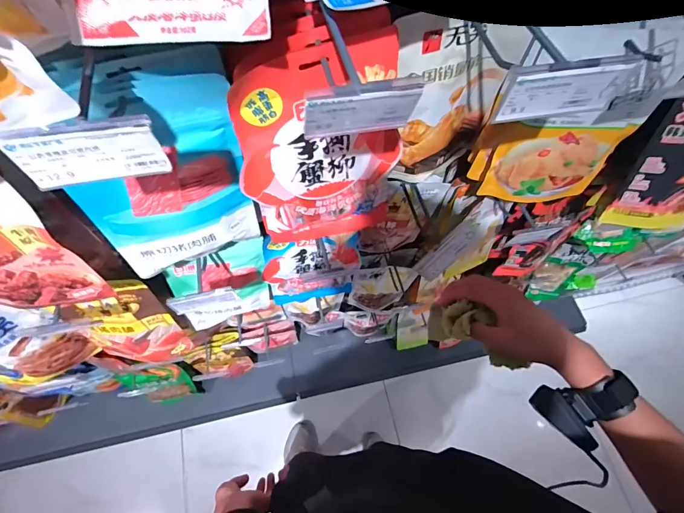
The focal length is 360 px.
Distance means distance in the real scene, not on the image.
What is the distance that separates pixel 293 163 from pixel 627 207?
509mm

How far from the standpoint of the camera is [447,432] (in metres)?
1.412

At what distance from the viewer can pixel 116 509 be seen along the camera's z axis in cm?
148.1

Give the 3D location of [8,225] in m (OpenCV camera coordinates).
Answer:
(-0.310, -0.029, 0.334)

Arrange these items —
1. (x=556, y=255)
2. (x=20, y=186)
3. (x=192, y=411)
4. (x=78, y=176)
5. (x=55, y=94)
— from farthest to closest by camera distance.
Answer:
1. (x=192, y=411)
2. (x=556, y=255)
3. (x=20, y=186)
4. (x=78, y=176)
5. (x=55, y=94)

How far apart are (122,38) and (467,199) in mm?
595

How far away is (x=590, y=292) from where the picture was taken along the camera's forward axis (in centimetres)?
167.1

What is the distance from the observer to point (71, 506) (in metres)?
1.411

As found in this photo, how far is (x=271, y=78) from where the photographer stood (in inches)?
12.56

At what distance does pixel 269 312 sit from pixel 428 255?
0.573m

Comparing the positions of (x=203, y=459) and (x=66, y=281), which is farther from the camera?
(x=203, y=459)

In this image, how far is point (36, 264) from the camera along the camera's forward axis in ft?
1.227

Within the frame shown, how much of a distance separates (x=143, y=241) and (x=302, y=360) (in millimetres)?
999

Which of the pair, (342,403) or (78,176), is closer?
(78,176)

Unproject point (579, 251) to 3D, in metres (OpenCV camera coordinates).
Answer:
(0.660, -0.013, 0.998)

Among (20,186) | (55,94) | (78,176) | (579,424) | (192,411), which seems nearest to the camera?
(55,94)

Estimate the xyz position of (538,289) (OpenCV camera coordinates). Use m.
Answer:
(0.621, 0.104, 1.136)

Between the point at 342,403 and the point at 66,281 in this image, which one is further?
the point at 342,403

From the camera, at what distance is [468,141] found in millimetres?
577

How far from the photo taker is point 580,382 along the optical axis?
15.47 inches

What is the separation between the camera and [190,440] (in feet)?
4.451

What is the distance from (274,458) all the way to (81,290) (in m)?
1.166

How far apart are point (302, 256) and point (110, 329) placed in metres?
0.350
